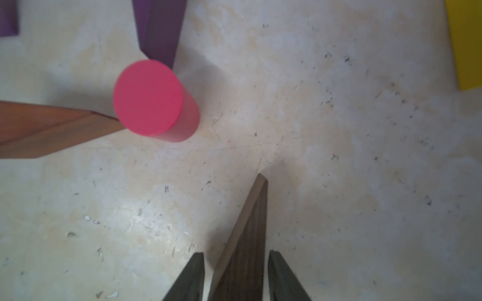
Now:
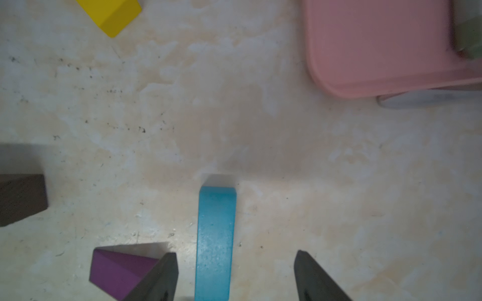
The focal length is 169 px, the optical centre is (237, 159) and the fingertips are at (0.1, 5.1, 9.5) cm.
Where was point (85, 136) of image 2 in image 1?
[366, 172]
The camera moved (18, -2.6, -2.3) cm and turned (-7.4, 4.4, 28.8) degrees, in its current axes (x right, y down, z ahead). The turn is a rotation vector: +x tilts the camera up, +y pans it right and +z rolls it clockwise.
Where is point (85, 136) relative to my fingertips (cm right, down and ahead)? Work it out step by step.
Match in image 1: (366, 172)
Lens distortion: small
Without the rotation = (366, 172) rotated by (7.4, -4.4, -28.8) degrees = (335, 92)
Disparity in x = 335 - 85 = 250 px
Pixels from centre = 335 - 237 = 98 px
Depth = (focal length × move right - pixels from centre × move ahead) / disparity = (169 × 18 - 98 × (-2.3)) / 250 = (3042 - (-225.4)) / 250 = 3267.4 / 250 = 13.1 cm
Right of the camera = (x - centre x) × depth / focal length = (85 - 237) × 13.1 / 169 = -11.8 cm
Down from the camera = (y - centre y) × depth / focal length = (136 - 159) × 13.1 / 169 = -1.8 cm
Offset = (right, down, depth) - fingertips = (-11.8, -1.8, 13.1) - (0.1, 5.1, 9.5) = (-11.9, -6.9, 3.6) cm
Would the fingertips close on that exact spot? no
